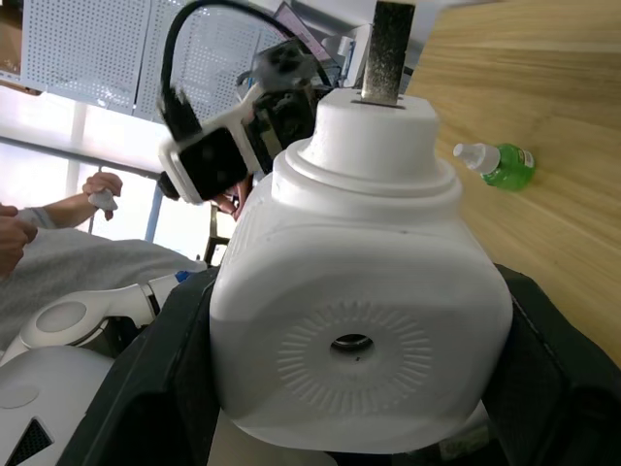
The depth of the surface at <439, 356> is 7.3 centimeters.
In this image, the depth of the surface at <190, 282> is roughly 8.4 centimeters.
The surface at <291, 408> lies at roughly 8.0 centimeters from the camera.
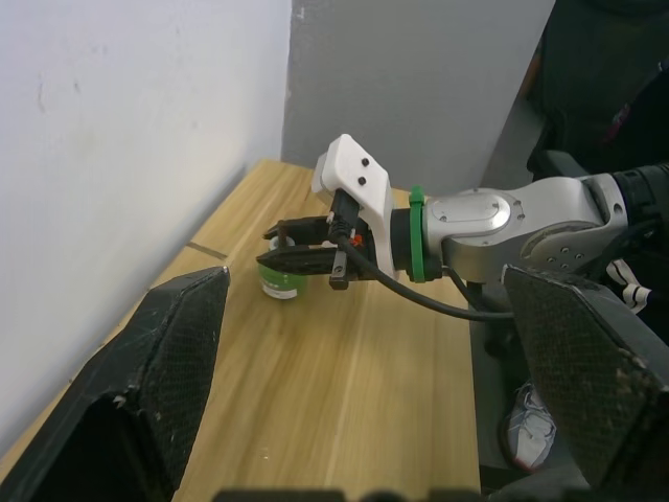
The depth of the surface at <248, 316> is 35.4 centimeters.
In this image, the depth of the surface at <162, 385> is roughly 6.6 centimeters.
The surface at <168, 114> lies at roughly 35.5 centimeters from the camera.
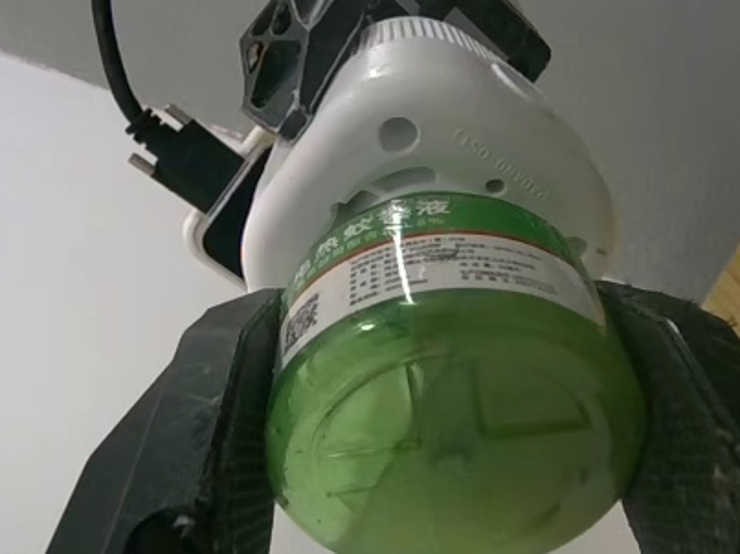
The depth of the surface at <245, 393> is 7.5 centimeters.
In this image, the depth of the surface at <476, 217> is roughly 8.2 centimeters.
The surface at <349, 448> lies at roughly 7.3 centimeters from the camera.
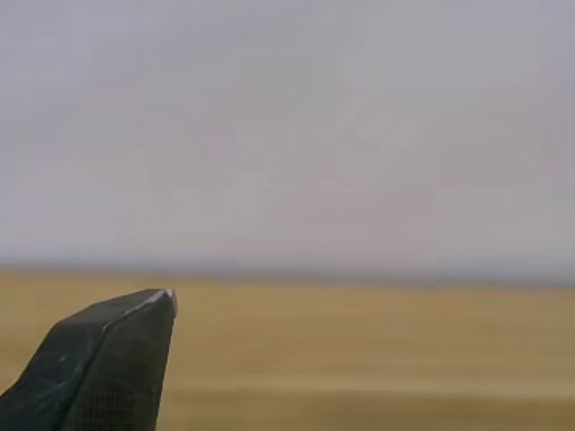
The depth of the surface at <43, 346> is 7.5 centimeters.
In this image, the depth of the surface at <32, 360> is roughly 7.3 centimeters.
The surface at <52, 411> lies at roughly 6.4 centimeters from the camera.
